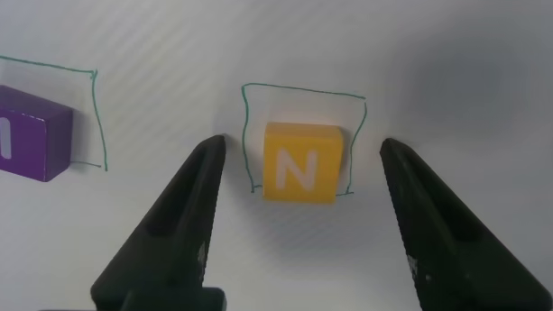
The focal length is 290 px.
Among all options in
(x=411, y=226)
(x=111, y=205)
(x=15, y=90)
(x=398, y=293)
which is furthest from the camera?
(x=398, y=293)

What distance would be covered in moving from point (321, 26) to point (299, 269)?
118 millimetres

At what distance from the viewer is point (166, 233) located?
77 millimetres

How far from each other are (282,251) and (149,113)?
0.300 ft

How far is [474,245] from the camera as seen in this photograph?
76mm

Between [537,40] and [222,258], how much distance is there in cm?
16.4

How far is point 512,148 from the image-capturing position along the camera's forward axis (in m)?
0.125

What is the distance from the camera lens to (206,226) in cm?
9.2

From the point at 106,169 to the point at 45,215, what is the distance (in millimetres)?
45

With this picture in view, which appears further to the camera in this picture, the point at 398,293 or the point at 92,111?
the point at 398,293

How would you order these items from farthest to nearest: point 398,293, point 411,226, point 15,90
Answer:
point 398,293, point 15,90, point 411,226

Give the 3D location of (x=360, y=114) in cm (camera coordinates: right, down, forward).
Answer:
(3.4, -1.7, 12.0)

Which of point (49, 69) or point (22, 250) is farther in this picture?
point (22, 250)

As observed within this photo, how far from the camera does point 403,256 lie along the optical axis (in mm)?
150

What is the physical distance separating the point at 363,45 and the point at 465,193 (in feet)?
0.278

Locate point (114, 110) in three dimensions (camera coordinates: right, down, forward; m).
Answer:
(-0.067, -0.019, 0.121)

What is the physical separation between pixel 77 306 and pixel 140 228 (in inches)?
5.53

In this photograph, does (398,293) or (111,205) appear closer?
(111,205)

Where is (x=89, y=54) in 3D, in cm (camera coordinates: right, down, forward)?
(-7.1, -3.9, 11.2)

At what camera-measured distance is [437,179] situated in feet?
0.318

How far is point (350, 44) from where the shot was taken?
109 millimetres

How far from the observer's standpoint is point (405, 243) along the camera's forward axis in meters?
0.102

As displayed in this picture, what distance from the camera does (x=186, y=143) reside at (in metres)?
0.126
